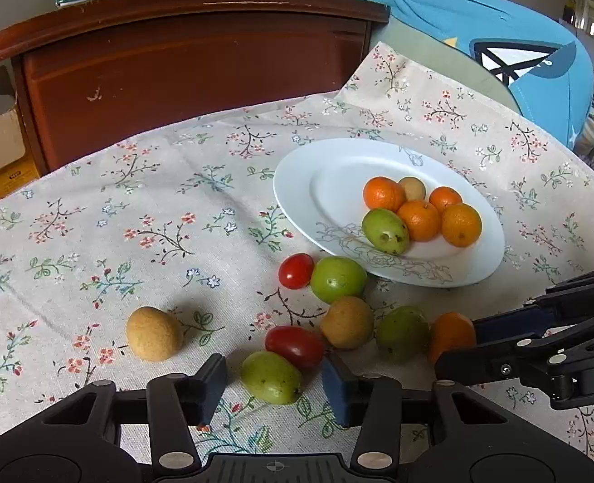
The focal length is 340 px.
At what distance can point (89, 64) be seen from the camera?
0.24 meters

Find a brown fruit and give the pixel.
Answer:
(153, 334)

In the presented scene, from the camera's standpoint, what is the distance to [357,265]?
0.20 metres

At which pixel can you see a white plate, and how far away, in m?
[320, 183], 0.293 m

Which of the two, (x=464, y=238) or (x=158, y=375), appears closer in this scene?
(x=158, y=375)

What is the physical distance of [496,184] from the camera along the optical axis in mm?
367

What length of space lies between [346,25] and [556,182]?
33.8 centimetres

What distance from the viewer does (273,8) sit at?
310 mm

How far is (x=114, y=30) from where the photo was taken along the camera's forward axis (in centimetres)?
23.5

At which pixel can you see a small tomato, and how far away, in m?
(296, 270), 0.201 m

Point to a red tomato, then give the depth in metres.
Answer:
(294, 345), 0.161 metres

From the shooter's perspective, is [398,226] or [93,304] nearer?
[93,304]

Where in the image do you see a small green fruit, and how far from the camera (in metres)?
(271, 377), 0.143 metres

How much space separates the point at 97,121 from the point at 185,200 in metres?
0.14

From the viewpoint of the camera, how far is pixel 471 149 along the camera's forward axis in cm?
39.2

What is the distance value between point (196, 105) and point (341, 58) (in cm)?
22.3

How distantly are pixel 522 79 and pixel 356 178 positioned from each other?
256 millimetres

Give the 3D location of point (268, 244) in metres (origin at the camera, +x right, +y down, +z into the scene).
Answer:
(-0.020, 0.002, 0.236)

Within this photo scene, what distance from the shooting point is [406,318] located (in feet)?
0.56

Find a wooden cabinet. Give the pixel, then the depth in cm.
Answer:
[195, 71], 32.2 cm

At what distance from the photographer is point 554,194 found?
0.32m

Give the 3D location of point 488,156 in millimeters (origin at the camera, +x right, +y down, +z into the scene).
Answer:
(245, -115, 377)

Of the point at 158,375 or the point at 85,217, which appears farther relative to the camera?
the point at 85,217
